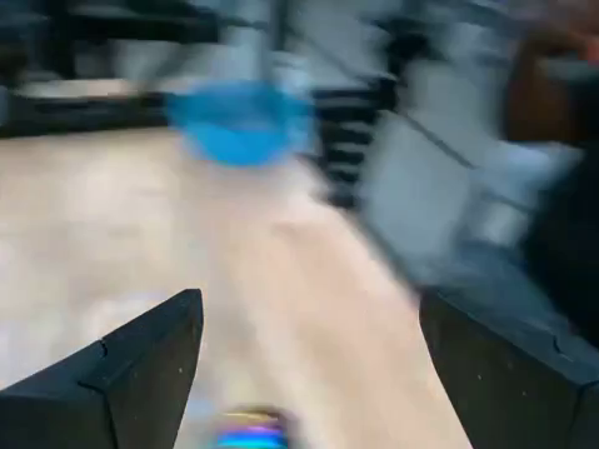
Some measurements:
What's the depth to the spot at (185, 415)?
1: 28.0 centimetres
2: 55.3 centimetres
1
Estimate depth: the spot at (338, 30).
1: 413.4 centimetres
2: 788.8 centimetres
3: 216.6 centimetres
1
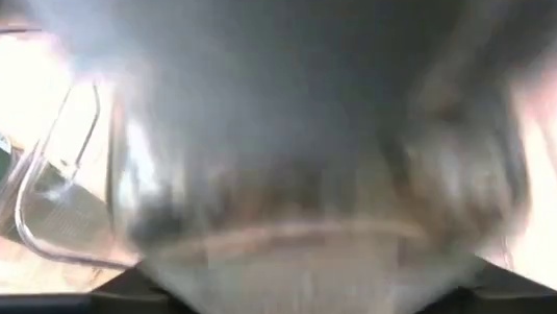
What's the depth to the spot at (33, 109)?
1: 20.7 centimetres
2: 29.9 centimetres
2
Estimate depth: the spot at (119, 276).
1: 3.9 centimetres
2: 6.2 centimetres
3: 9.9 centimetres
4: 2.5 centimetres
2
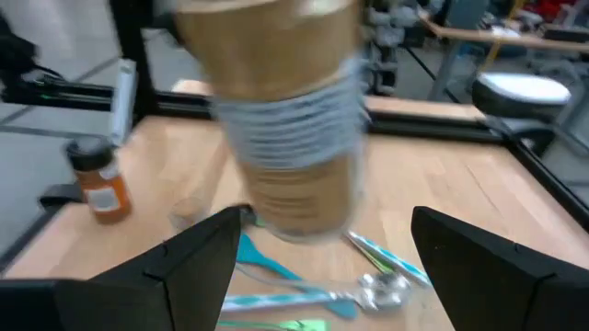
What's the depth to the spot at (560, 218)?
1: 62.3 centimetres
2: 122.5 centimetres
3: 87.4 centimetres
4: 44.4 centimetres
4
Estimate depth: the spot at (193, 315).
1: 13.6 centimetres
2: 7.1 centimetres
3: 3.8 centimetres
2
